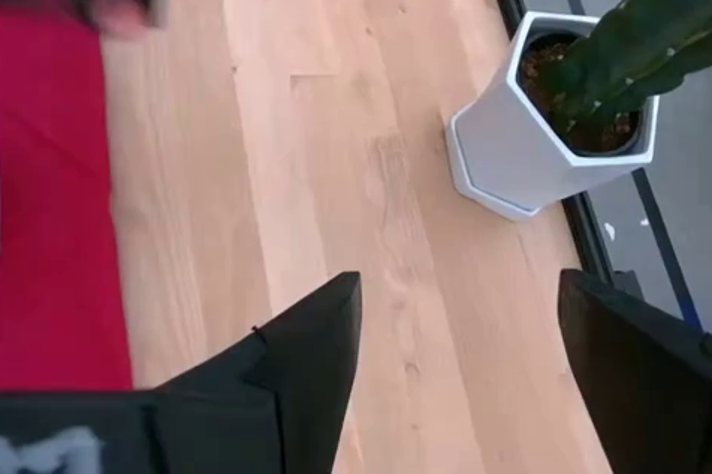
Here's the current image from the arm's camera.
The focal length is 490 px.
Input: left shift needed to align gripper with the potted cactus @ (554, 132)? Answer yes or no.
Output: No.
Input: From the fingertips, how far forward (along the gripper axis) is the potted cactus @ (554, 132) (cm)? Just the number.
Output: 26.3
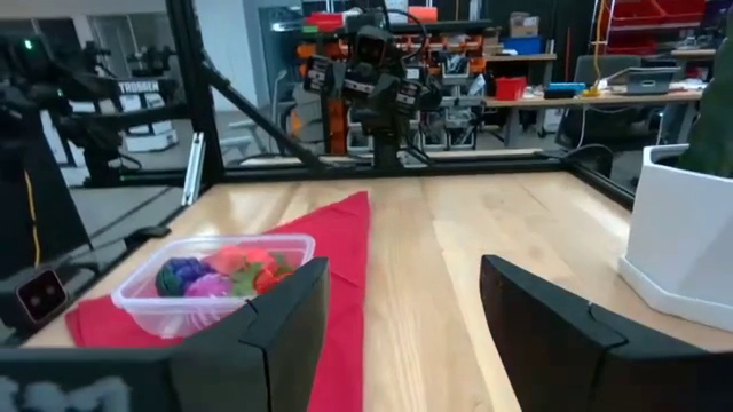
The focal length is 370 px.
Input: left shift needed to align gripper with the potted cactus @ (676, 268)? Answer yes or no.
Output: No.
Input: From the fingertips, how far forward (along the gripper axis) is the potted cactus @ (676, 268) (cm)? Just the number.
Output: 19.6
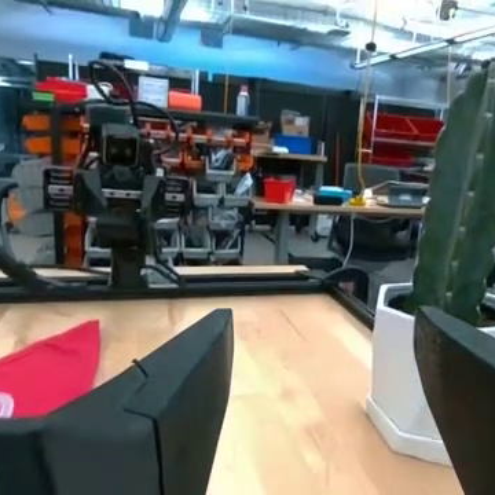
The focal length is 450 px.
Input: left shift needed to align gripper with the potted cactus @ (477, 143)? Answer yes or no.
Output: No.
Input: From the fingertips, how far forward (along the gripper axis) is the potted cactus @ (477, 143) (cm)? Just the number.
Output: 28.5
